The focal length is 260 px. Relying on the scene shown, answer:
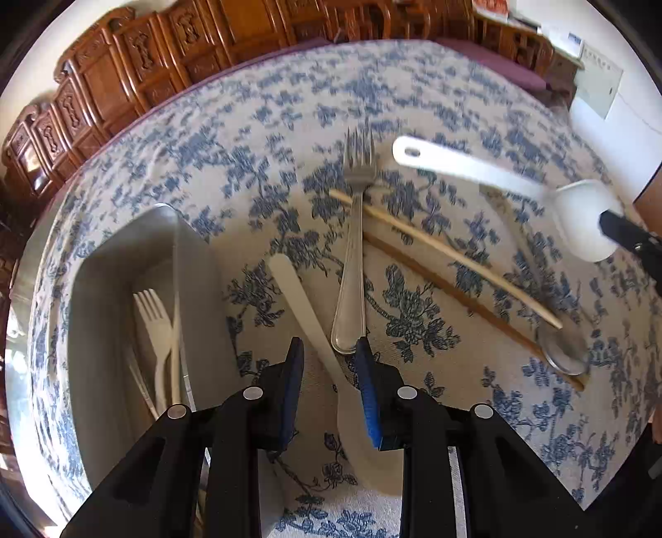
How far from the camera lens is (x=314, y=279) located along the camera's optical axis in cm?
15.7

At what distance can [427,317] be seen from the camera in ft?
0.45

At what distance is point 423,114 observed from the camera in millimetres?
221

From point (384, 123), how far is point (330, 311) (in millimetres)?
198

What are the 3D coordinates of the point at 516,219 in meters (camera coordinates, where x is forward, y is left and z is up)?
(0.157, -0.147, 0.049)

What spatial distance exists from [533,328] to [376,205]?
5.47 inches

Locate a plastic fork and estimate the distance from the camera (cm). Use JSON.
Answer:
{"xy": [154, 326], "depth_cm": 14.6}

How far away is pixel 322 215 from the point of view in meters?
0.18

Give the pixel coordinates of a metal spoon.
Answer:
[562, 352]

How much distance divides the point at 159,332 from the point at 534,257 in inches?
10.81

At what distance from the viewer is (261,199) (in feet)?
0.63

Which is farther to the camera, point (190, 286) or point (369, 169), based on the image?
point (369, 169)

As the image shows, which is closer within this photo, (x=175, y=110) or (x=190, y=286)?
(x=190, y=286)

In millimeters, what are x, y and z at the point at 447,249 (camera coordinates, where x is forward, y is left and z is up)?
(152, -75, 21)

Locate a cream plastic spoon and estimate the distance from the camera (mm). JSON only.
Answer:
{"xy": [314, 326], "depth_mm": 145}

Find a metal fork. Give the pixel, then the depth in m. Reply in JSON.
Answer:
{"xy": [352, 257], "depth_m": 0.158}

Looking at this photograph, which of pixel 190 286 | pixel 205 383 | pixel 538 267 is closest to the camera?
pixel 205 383

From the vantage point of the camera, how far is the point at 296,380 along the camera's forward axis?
0.09 m

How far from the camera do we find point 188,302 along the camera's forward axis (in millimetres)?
109

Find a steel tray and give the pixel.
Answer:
(103,314)

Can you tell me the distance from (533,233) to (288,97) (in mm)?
321

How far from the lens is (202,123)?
279 millimetres
